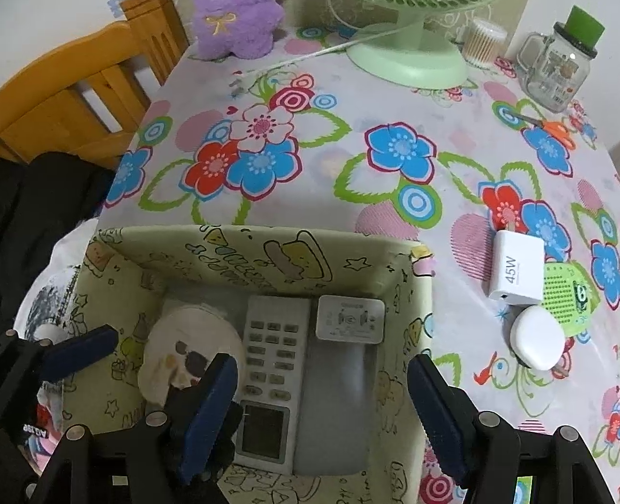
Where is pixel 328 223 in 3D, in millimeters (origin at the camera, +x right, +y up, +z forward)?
(15, 24, 251)

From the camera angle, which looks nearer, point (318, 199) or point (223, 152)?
point (318, 199)

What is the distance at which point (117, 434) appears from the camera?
0.211 feet

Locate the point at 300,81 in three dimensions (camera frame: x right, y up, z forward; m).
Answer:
(-0.014, 0.214, 0.329)

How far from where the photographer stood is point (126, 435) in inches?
2.53

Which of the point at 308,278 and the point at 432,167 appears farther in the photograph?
the point at 432,167

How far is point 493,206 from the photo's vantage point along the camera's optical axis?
251 millimetres

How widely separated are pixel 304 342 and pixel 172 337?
88 millimetres

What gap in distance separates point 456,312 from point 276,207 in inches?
6.95

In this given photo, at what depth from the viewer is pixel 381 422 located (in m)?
0.14

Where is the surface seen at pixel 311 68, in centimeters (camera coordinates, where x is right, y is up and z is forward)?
(0.0, 24.3, 34.0)

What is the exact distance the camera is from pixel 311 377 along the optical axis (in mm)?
199

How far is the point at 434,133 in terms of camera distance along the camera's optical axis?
0.939ft

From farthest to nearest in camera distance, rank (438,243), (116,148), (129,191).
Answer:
(116,148), (129,191), (438,243)

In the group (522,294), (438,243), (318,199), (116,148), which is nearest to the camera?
(522,294)

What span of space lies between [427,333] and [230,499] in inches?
5.37

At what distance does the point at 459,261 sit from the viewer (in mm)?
231

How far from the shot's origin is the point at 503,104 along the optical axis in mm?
309

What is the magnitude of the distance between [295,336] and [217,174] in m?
0.18

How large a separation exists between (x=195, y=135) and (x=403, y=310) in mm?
292

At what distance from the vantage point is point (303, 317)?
0.19 meters

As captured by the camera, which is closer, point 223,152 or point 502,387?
point 502,387

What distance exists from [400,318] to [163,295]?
0.18 m
